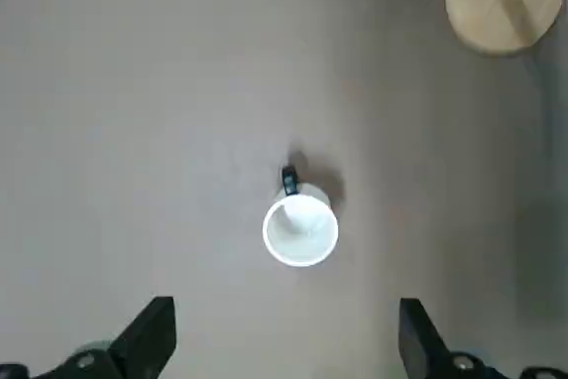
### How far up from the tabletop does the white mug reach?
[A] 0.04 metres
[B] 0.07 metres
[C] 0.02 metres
B

